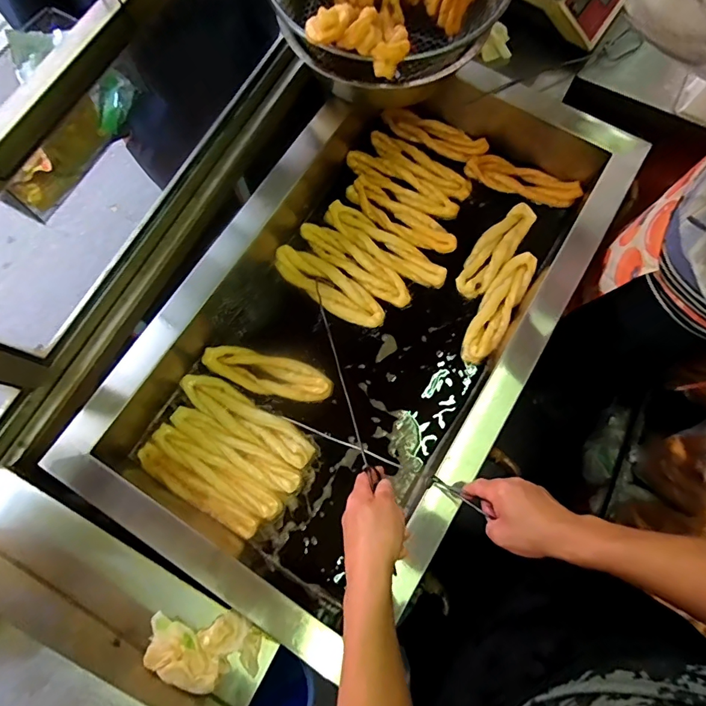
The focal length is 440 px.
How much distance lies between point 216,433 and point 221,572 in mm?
240

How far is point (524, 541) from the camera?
490 millimetres

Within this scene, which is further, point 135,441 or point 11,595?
point 135,441

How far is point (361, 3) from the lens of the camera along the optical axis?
28.86 inches

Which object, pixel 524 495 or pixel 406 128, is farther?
pixel 406 128

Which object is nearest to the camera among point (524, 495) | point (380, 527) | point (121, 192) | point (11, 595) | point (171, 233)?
point (380, 527)

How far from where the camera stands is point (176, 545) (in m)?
0.622

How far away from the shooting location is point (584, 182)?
87.6cm

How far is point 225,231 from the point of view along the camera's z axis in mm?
980

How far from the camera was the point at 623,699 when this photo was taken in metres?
0.334

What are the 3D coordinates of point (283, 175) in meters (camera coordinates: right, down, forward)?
(-0.165, -0.422, 1.054)

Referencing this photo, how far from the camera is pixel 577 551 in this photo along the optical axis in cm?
45.3

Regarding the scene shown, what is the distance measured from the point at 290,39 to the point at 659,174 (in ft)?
2.615

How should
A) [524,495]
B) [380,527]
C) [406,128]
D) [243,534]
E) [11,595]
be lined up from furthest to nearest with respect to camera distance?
[406,128]
[243,534]
[11,595]
[524,495]
[380,527]

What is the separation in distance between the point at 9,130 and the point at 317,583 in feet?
2.484

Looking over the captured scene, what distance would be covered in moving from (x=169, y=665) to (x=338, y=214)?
786mm

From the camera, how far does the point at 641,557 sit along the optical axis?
41.6 centimetres

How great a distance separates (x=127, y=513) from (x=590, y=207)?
38.31 inches

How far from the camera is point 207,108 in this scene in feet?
3.211

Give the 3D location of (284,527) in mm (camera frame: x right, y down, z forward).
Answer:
(-117, 300, 760)

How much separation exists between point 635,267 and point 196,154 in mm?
782

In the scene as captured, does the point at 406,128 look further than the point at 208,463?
Yes

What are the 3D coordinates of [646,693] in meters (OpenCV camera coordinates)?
(0.221, 0.256, 0.333)
